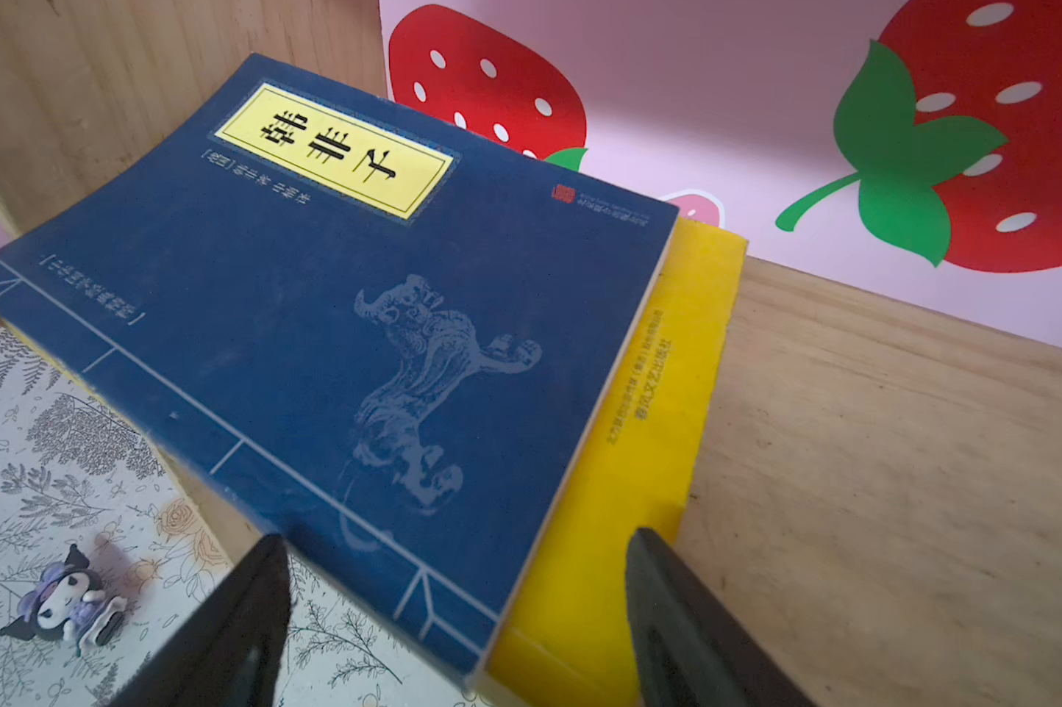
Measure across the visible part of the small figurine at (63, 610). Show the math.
Physical size ~ 5.4 cm
Opposite edges: (35, 588), (105, 642)
Size in pixels = sqrt((105 - 35)**2 + (642 - 588)**2) = 88 px
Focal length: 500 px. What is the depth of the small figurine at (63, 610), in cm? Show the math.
Distance from the camera = focal length * physical size / size in pixels = 500 * 5.4 / 88 = 30.7 cm
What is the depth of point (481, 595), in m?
0.09
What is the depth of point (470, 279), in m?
0.14
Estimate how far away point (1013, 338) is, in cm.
20.1
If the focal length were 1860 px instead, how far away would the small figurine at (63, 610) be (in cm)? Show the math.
Distance from the camera = focal length * physical size / size in pixels = 1860 * 5.4 / 88 = 114.1 cm
